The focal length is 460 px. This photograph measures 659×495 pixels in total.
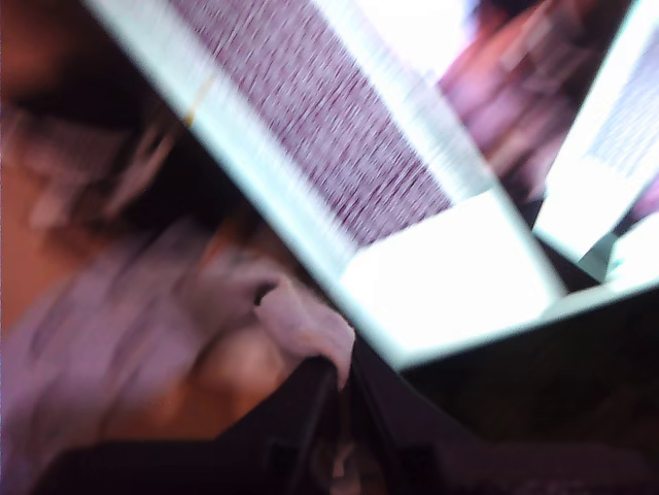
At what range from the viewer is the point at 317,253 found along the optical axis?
355 millimetres

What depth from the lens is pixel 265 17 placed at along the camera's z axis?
27.8 centimetres

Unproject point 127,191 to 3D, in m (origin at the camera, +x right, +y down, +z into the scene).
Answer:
(-0.173, -0.049, 0.388)

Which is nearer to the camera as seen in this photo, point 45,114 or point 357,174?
point 357,174

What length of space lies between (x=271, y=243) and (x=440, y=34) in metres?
0.29

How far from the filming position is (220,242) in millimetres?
451

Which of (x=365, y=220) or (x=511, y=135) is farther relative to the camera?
(x=365, y=220)

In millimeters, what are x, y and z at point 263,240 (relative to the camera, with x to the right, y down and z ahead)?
(-77, -10, 486)

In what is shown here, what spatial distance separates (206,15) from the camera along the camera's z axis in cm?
28.8

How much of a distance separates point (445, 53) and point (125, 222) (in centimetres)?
27.9

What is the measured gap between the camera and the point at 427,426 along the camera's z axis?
0.271 ft

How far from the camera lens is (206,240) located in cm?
43.7

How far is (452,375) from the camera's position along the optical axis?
1.311ft

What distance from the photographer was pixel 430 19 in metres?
0.25

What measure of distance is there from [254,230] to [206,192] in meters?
0.06

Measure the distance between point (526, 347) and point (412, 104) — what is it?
0.666 ft

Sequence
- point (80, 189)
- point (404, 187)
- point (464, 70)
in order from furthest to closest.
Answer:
1. point (80, 189)
2. point (404, 187)
3. point (464, 70)

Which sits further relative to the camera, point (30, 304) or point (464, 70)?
point (30, 304)

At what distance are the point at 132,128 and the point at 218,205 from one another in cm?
10.2

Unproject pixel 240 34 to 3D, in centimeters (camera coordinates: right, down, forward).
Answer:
(-5.9, -13.2, 28.7)

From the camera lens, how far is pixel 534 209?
28.6 cm

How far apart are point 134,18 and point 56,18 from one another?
0.18 metres

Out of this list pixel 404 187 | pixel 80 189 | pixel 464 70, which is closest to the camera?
pixel 464 70
